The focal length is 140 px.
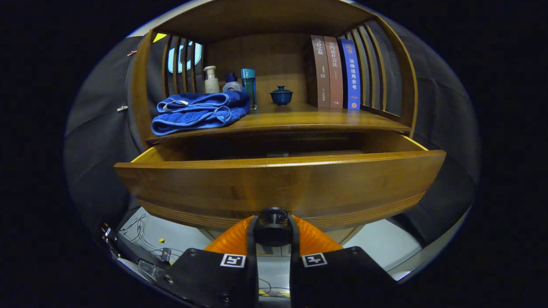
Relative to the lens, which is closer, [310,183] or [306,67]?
[310,183]

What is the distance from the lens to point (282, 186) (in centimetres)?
12.6

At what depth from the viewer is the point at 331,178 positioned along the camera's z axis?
0.122 m

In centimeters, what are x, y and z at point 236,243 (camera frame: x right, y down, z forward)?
(-2.6, 7.1, 8.0)

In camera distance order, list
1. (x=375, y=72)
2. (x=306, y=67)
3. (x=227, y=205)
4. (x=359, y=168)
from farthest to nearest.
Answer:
1. (x=306, y=67)
2. (x=375, y=72)
3. (x=227, y=205)
4. (x=359, y=168)

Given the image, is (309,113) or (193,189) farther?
(309,113)

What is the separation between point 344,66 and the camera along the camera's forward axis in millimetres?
286

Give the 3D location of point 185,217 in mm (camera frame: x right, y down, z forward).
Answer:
(-118, 95, 147)

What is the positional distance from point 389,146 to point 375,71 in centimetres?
23.7

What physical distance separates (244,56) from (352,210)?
599 millimetres

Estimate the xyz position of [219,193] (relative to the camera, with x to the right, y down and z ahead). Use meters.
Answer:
(-0.055, 0.045, 0.132)

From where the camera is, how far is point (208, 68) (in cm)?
32.9

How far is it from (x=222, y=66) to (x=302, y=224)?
0.601 m

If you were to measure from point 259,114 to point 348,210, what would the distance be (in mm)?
257

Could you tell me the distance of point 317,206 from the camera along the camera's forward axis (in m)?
0.138

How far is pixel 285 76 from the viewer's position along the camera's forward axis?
0.451 meters

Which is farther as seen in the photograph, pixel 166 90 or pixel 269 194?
pixel 166 90

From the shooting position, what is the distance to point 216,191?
0.131 metres

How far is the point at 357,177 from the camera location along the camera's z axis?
0.121 meters

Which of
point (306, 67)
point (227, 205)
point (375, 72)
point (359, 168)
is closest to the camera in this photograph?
point (359, 168)

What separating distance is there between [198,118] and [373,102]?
412mm

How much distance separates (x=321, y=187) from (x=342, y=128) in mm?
118

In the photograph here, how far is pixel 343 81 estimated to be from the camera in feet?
1.040
